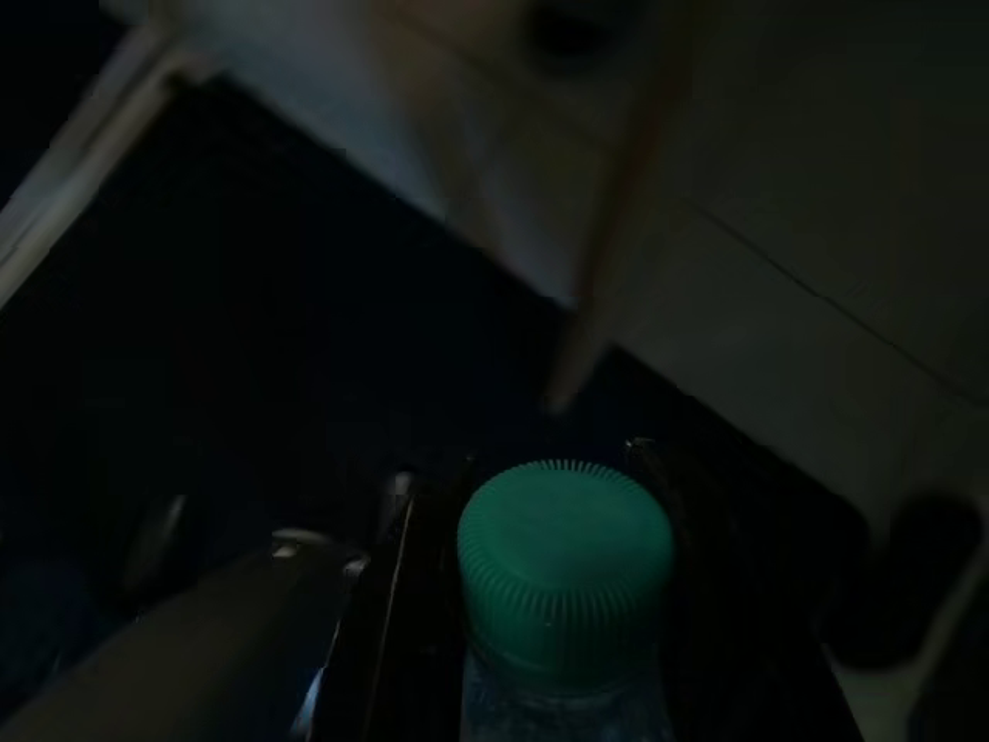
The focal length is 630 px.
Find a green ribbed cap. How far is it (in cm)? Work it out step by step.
Location: (564, 544)
Edges: (565, 461), (565, 691)
Apparent span = 691 - 461 = 230 px
Actual span ≈ 2.8 cm
Distance from the camera = focal length * actual span / apparent span = 630 * 2.8 / 230 = 7.7 cm
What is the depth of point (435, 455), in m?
0.60
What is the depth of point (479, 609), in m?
0.07
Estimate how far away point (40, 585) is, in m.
0.58
